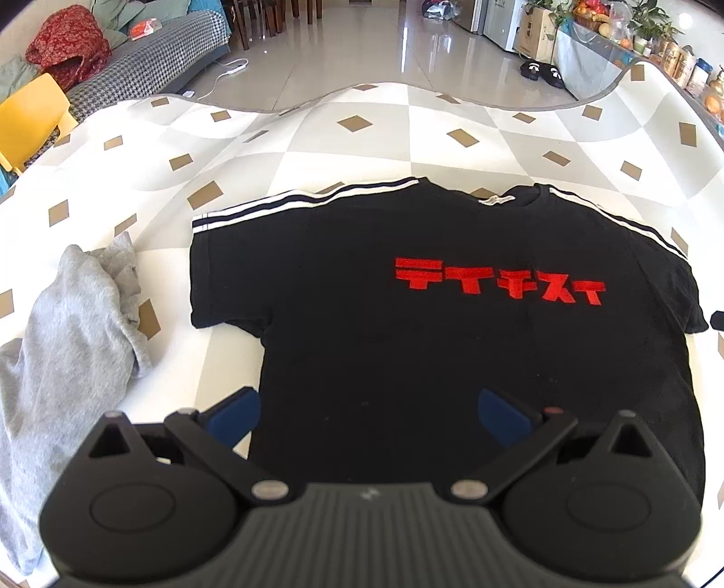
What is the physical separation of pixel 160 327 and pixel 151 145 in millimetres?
481

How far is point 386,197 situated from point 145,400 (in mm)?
309

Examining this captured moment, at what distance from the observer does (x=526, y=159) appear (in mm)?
467

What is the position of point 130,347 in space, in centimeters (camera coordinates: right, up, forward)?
(-19.4, -2.9, 22.3)

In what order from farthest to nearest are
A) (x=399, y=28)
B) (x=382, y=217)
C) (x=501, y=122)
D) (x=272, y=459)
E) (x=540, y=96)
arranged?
1. (x=399, y=28)
2. (x=540, y=96)
3. (x=501, y=122)
4. (x=382, y=217)
5. (x=272, y=459)

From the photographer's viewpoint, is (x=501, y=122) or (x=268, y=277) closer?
(x=268, y=277)

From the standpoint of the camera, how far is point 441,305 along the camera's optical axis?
0.908 feet

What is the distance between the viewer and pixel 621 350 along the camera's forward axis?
10.01 inches

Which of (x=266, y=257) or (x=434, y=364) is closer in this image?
(x=434, y=364)

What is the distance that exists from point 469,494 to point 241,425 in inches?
3.55

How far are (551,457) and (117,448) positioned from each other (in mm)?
120

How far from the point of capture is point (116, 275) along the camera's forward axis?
0.862 ft

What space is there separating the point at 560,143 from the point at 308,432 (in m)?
0.657

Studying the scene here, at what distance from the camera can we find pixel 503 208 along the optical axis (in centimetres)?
33.1

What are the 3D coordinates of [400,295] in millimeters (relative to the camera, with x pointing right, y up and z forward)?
(26, 13, 279)

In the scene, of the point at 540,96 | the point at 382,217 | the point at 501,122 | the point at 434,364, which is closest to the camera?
the point at 434,364

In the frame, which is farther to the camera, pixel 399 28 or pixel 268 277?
pixel 399 28

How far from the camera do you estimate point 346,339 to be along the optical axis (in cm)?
25.8

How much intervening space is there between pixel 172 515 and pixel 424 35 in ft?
9.165

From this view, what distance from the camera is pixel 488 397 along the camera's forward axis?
12.8 centimetres

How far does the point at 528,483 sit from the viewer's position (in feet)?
0.186

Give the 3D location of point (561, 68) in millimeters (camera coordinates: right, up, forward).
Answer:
(1089, 1375, 1298)

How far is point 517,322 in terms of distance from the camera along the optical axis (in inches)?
10.67
